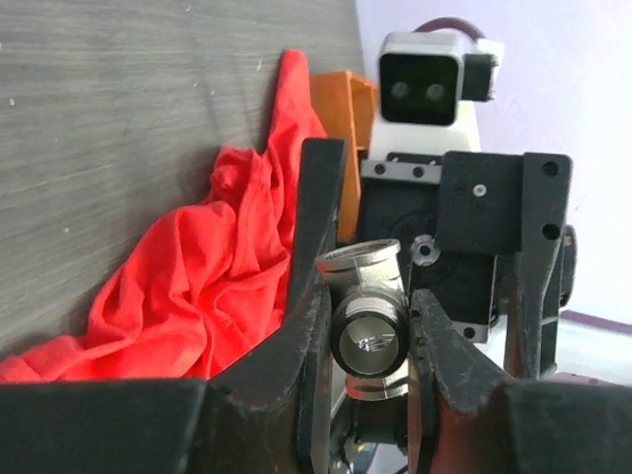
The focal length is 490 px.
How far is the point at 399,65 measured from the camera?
0.242m

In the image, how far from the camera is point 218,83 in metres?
0.426

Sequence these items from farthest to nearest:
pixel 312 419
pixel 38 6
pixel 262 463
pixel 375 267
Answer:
pixel 38 6 > pixel 375 267 > pixel 312 419 > pixel 262 463

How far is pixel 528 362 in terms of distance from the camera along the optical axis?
15.9cm

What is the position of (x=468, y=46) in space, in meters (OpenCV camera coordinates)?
(0.075, -0.094, 0.235)

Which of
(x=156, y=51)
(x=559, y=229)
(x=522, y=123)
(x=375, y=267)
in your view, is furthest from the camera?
(x=522, y=123)

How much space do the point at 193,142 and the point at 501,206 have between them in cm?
25.3

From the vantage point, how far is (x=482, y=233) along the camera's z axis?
0.232 m

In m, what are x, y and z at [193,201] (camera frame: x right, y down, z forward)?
(-0.093, -0.027, 0.390)

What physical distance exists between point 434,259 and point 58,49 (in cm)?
24.0

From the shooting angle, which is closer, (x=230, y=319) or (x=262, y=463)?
(x=262, y=463)

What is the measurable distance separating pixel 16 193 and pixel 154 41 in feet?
0.504

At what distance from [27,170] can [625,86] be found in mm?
724

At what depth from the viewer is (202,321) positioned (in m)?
0.328

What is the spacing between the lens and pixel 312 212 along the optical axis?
0.731ft

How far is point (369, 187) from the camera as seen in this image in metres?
0.262

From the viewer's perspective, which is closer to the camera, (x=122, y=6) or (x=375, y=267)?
(x=375, y=267)

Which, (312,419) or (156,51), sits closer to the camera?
(312,419)

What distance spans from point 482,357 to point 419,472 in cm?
2.8

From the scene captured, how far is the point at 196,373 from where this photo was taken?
33.6cm

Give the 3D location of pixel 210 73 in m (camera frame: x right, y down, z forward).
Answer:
(-0.085, -0.134, 0.416)

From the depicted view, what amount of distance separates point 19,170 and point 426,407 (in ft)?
0.861

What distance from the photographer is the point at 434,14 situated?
72.4 centimetres
